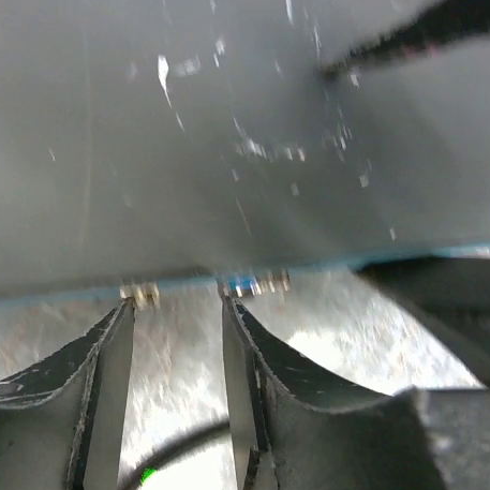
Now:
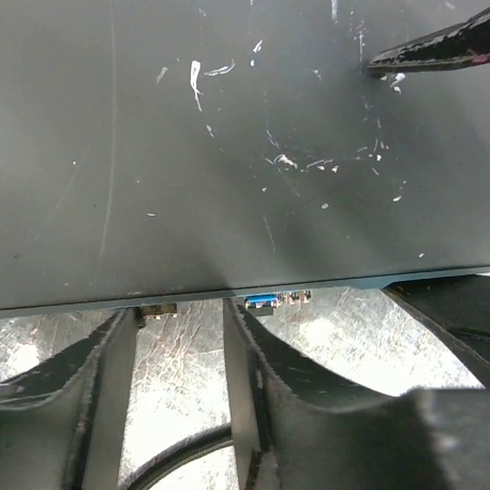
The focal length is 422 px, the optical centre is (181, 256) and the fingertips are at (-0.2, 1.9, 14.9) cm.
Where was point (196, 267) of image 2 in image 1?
[175, 251]
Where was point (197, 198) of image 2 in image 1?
[173, 187]
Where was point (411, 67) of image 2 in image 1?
[366, 60]
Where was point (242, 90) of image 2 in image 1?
[209, 87]
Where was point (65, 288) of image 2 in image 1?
[47, 274]
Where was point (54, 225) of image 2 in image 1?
[33, 215]
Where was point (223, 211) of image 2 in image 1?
[198, 198]
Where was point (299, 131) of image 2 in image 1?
[265, 123]
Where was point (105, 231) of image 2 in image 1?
[85, 219]
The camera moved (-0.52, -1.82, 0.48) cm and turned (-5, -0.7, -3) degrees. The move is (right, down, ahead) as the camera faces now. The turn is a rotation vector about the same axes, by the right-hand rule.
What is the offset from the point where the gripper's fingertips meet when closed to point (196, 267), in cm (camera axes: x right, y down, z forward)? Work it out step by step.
Match in image 1: (175, 251)
Lens distortion: small
Corrected for the turn = (175, 251) rotated by (5, 0.7, 3) degrees = (181, 214)
Shift in y = 214 - 267 = -53 px
Pixels from centre = 214 - 256 = -42 px
Depth = (focal length * move down - pixels from centre * move ahead) / shift = (422 * (-1.82) - (-42) * 0.48) / (-53) = (-768.04 - (-20.16)) / (-53) = -747.88 / (-53) = 14.1 cm
Right of the camera = (x - centre x) * depth / focal length = (196 - 181) * 14.1 / 422 = 0.5 cm
Down from the camera = (y - centre y) * depth / focal length = (267 - 256) * 14.1 / 422 = 0.4 cm
From the fingertips = (right, down, depth) - fingertips = (0.5, 0.4, 14.1) - (-0.2, 1.9, 14.9) = (0.7, -1.5, -0.8) cm
Between the fingers? maybe
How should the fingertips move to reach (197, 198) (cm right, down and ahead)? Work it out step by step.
Match in image 1: (173, 187)
Lens distortion: small
Corrected for the turn = (173, 187) rotated by (5, 0.7, 3) degrees = (183, 148)
Shift in y = 148 - 198 = -50 px
Pixels from centre = 148 - 256 = -108 px
Depth = (focal length * move down - pixels from centre * move ahead) / shift = (422 * (-1.82) - (-108) * 0.48) / (-50) = (-768.04 - (-51.84)) / (-50) = -716.2 / (-50) = 14.3 cm
Right of the camera = (x - centre x) * depth / focal length = (197 - 181) * 14.3 / 422 = 0.5 cm
Down from the camera = (y - centre y) * depth / focal length = (198 - 256) * 14.3 / 422 = -2.0 cm
From the fingertips = (right, down, depth) - fingertips = (0.5, -2.0, 14.3) - (-0.2, 1.9, 14.9) = (0.7, -3.9, -0.6) cm
Between the fingers? no
